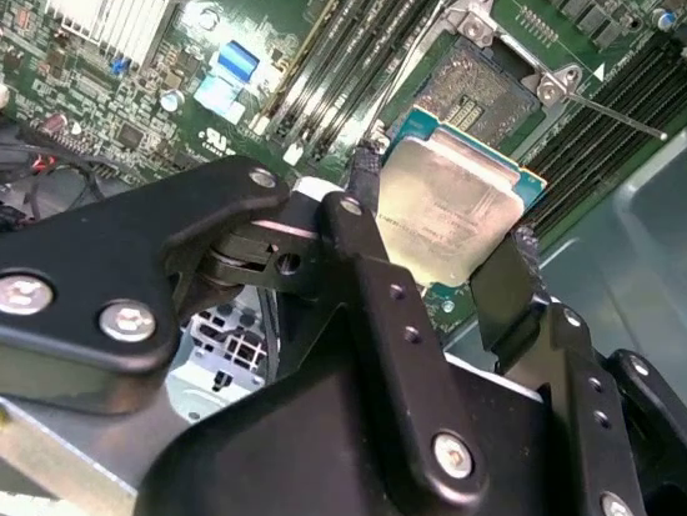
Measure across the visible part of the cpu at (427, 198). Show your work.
Actual span ≈ 4.2 cm
Opposite edges: (380, 169), (499, 242)
Span in the image = √((499 − 380)² + (242 − 169)²) = 140 px
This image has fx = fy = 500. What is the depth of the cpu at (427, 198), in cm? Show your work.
Distance from the camera = focal length × actual span / span in the image = 500 × 4.2 / 140 = 15.0 cm
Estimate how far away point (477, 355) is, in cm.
29.2
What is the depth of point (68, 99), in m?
0.249
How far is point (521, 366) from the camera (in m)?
0.115
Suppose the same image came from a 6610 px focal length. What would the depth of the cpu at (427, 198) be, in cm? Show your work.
Distance from the camera = focal length × actual span / span in the image = 6610 × 4.2 / 140 = 198.3 cm
